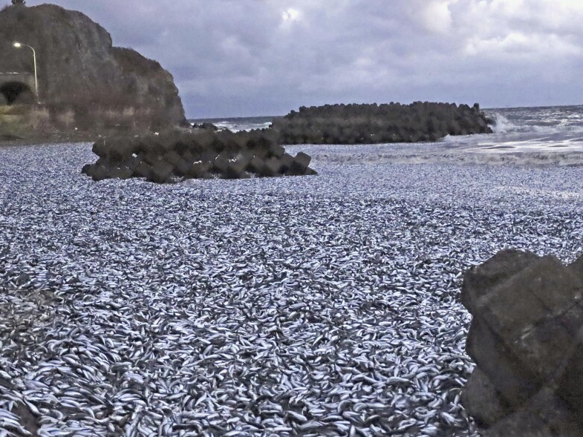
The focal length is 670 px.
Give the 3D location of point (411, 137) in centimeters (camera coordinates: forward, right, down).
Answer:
(4100, 735, -496)

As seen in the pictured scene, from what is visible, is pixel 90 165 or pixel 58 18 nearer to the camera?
pixel 90 165

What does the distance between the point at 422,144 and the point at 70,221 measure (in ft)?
98.9

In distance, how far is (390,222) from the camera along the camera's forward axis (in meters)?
7.48

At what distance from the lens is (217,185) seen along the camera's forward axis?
12.2m

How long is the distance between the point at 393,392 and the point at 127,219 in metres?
5.27

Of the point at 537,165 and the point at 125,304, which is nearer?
the point at 125,304

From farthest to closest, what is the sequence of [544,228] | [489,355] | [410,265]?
[544,228]
[410,265]
[489,355]

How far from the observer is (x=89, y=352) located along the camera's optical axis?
363 centimetres

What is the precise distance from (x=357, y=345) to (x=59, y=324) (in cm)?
176

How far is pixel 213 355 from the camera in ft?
12.0

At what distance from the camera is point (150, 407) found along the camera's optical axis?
311 centimetres

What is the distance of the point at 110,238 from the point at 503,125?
5236cm

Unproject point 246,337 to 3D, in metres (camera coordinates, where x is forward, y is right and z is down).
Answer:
(3.87, -0.26, 0.69)

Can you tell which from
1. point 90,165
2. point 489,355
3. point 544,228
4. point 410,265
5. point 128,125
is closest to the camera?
point 489,355

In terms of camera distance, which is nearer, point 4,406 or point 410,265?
point 4,406

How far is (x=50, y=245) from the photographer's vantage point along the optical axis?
6154mm

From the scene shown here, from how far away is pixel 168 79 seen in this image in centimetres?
5603

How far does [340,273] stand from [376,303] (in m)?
0.75

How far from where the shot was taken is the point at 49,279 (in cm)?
480

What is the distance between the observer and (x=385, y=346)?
366cm

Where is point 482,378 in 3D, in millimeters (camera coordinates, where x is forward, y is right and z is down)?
(2844, 824, 689)

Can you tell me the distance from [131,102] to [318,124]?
1384 cm
